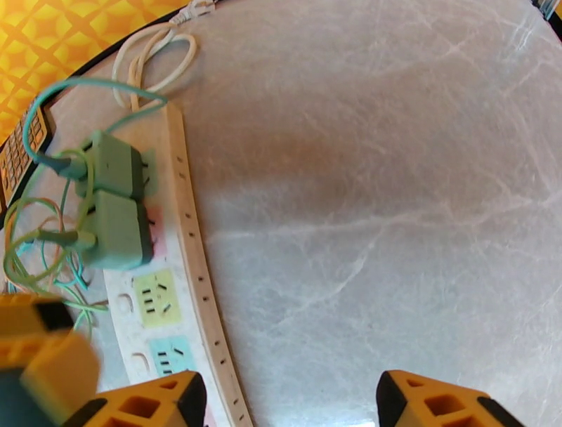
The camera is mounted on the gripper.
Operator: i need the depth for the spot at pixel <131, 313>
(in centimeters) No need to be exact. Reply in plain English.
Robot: Close to 18 centimeters.
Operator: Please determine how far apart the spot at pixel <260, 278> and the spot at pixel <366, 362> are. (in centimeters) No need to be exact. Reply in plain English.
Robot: My estimate is 9 centimeters.
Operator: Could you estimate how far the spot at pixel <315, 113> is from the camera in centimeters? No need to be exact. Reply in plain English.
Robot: I'd estimate 20 centimeters.
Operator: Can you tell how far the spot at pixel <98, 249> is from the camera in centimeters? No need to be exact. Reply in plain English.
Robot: That's 13 centimeters.
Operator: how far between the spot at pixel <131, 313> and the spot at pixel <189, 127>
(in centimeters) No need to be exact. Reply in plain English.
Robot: 15 centimeters or so.
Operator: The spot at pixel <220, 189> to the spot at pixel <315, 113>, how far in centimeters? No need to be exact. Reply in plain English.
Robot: The distance is about 9 centimeters.
